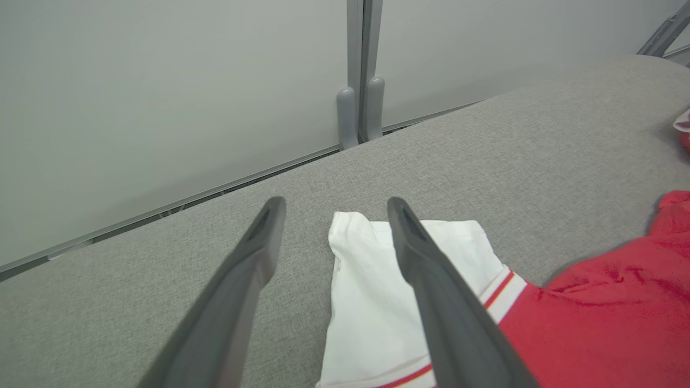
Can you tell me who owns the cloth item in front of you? I can't tell who owns it from the photo.
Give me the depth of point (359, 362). 17.8 cm
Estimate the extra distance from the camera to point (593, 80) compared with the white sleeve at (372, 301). 16.0 cm
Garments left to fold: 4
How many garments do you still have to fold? 4 garments.
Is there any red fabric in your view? Yes, there is red fabric in view.
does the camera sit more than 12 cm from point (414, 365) Yes
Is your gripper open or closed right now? It is open.
